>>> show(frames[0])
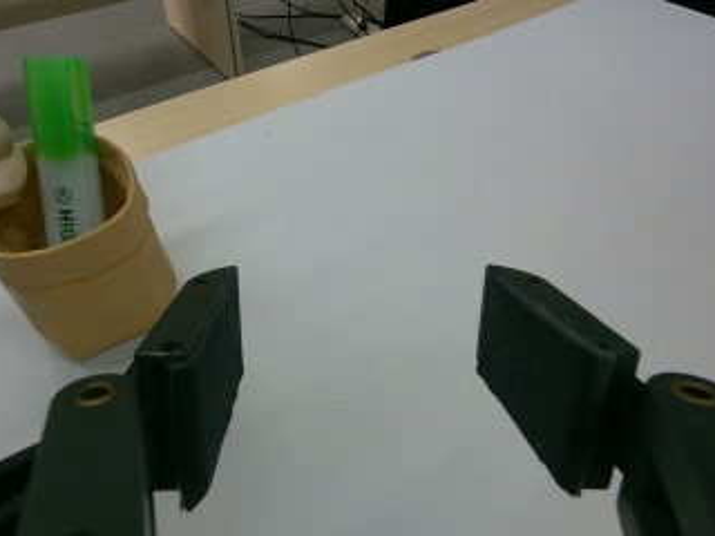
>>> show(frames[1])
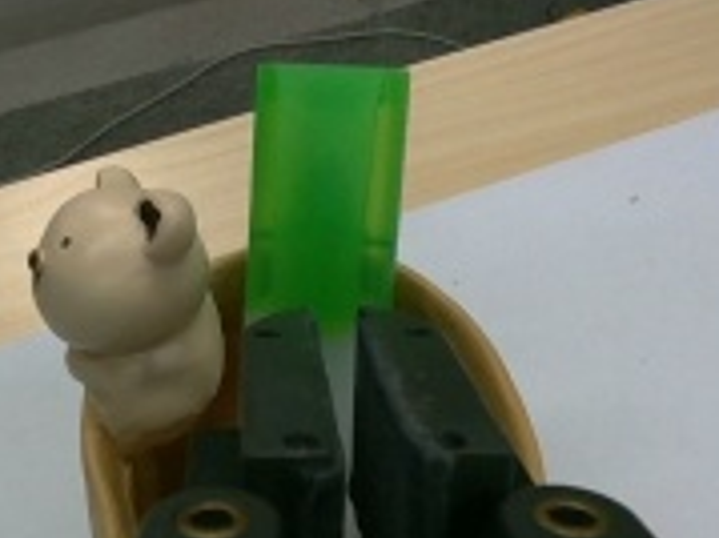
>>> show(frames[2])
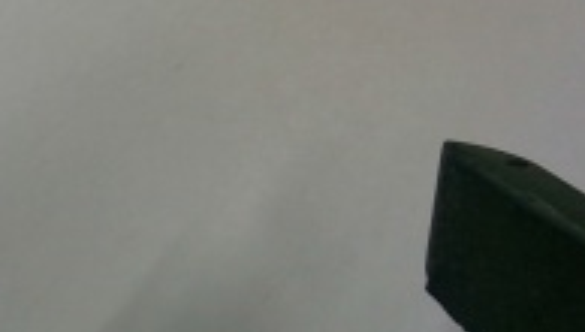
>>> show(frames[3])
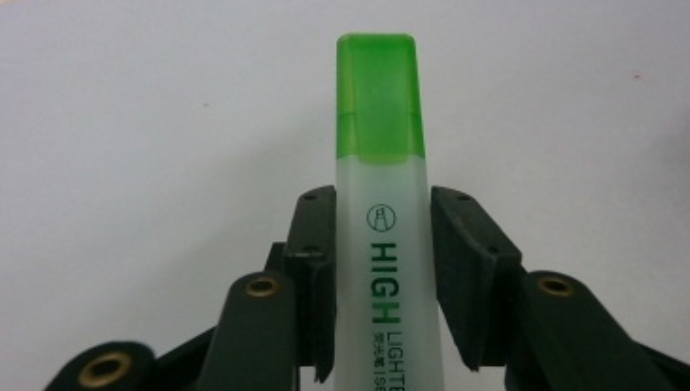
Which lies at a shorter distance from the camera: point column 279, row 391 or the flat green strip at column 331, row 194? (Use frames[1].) point column 279, row 391
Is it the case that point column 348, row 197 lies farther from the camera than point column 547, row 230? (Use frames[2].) yes
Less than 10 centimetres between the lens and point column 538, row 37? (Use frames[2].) no
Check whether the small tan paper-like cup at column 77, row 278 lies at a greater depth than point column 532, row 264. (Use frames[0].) no
